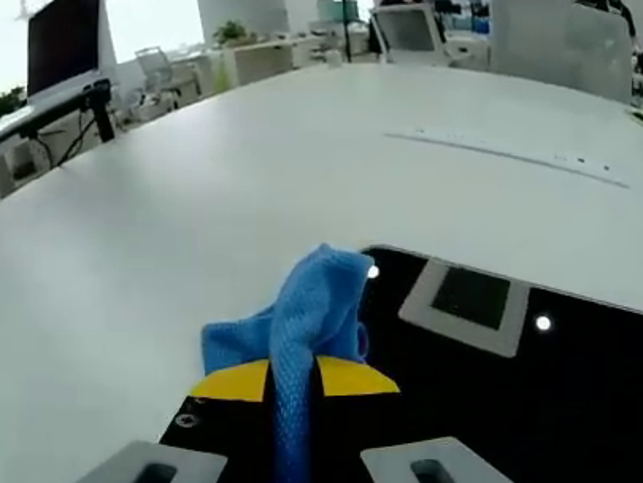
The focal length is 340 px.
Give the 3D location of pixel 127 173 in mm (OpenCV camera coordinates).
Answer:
(-227, -77, 342)

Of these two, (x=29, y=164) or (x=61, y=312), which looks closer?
(x=61, y=312)

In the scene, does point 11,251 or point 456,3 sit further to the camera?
point 456,3

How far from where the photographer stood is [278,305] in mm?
122

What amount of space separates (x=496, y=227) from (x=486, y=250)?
0.092 ft

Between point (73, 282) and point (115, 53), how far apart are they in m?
4.850

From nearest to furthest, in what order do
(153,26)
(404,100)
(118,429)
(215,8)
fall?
(118,429)
(404,100)
(153,26)
(215,8)

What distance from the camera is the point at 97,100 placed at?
0.575 metres

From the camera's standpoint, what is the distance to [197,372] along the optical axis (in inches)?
5.41

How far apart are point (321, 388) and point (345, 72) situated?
83.8cm

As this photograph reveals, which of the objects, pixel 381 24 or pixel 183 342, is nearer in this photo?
pixel 183 342

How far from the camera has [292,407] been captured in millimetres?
91

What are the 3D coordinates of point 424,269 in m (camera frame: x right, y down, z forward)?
(0.056, 0.016, 0.177)

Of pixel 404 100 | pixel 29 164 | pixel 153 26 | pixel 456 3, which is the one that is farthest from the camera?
pixel 456 3

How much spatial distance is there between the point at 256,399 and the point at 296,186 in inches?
8.39

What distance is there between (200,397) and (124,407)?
0.241ft

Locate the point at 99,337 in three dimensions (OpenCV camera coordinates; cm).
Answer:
(-12.1, 5.7, 15.1)

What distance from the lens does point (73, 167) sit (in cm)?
40.1

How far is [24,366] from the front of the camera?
12.7 centimetres

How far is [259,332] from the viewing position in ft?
0.425

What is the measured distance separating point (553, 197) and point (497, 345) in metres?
0.174

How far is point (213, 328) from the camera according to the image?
13.2 cm

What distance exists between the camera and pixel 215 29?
14.831ft
